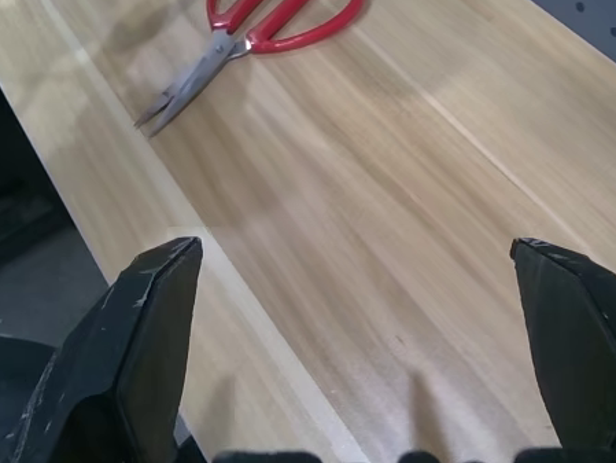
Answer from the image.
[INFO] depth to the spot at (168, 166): 29 centimetres
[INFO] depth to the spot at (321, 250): 26 centimetres
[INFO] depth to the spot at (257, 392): 23 centimetres
